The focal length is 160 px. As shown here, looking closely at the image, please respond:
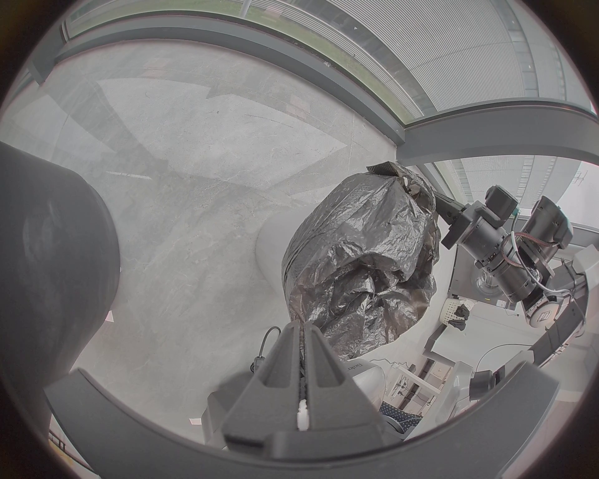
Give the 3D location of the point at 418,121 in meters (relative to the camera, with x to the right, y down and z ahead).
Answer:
(0.461, -0.455, 0.438)

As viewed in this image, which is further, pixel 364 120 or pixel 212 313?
pixel 364 120

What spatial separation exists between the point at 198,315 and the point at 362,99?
2.471 feet

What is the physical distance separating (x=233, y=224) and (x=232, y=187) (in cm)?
7.6

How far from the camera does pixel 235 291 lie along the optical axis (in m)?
0.33

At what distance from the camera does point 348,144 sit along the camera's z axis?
0.42 meters

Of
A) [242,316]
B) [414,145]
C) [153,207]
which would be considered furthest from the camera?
[414,145]

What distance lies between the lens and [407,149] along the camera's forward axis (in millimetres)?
507

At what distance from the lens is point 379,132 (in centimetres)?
49.4

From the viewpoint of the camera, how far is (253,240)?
339mm

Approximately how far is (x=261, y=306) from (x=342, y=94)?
635 millimetres

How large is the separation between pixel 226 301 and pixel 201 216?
19.0 centimetres

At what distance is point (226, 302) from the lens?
1.069 feet

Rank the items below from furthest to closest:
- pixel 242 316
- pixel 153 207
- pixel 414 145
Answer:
pixel 414 145, pixel 242 316, pixel 153 207

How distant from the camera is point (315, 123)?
1.196ft

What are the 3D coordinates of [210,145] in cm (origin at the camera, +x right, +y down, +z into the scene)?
(-18.0, -19.2, 27.1)

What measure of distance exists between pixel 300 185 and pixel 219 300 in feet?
1.06

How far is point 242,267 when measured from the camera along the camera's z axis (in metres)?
0.34

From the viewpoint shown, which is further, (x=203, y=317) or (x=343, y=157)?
(x=343, y=157)

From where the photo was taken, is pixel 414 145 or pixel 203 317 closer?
pixel 203 317

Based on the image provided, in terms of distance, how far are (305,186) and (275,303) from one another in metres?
0.30

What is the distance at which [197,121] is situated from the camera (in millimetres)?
248

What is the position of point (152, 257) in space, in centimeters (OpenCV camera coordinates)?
(-28.5, 3.5, 24.4)
